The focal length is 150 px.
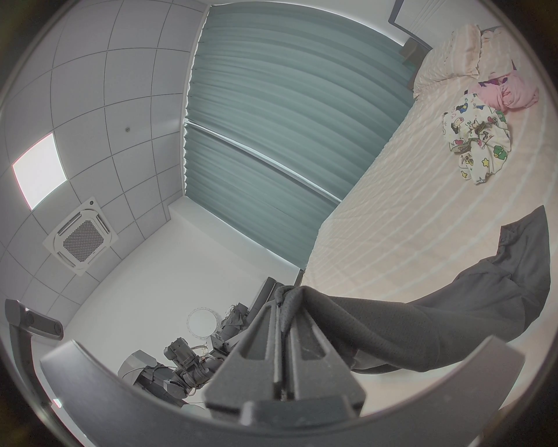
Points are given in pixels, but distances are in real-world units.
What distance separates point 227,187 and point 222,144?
0.697 meters

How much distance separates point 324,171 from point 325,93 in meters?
0.818

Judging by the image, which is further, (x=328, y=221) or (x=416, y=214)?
(x=328, y=221)

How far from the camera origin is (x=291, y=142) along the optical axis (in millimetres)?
1569

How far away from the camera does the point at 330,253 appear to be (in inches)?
38.18

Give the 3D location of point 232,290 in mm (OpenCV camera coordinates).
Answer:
(-799, 1176, 2455)

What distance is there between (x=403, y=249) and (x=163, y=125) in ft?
9.201

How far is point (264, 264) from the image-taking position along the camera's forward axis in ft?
8.774

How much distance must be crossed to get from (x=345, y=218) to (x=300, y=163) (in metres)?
0.944

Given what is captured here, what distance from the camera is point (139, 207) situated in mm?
1961

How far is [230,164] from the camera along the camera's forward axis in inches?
80.80

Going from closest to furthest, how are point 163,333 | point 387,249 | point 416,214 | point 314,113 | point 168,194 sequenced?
point 416,214
point 387,249
point 314,113
point 163,333
point 168,194

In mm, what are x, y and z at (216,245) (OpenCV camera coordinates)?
(-1159, 397, 2664)

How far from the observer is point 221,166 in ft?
7.006

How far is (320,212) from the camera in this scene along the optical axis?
196.7cm

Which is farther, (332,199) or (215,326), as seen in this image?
(215,326)

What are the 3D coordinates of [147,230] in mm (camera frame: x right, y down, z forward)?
(-2554, 122, 2363)

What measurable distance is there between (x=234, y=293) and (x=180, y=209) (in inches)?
76.61

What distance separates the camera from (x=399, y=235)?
442 mm

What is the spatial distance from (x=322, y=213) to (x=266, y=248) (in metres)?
1.368

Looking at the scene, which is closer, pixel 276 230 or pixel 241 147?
pixel 241 147

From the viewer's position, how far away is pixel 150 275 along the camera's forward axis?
2.077m

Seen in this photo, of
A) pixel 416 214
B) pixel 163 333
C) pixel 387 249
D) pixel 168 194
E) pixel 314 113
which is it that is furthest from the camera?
pixel 168 194
